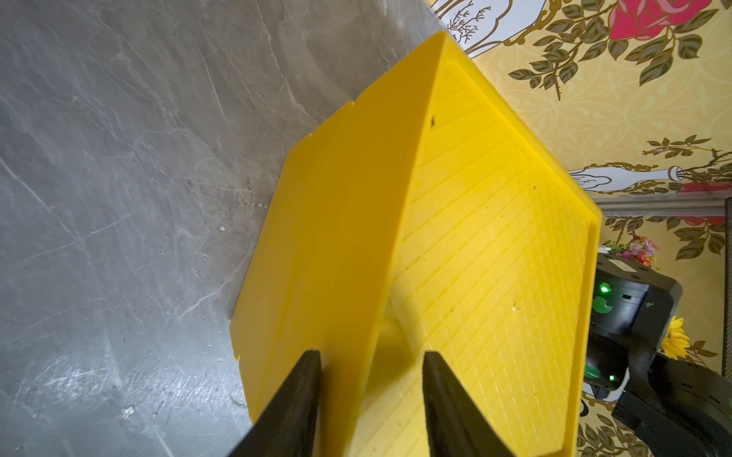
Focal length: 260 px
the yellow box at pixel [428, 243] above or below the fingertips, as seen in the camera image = Above
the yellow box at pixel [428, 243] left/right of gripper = Right
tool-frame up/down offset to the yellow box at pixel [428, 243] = Up 34mm
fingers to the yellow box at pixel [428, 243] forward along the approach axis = 27mm
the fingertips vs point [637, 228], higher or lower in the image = Lower
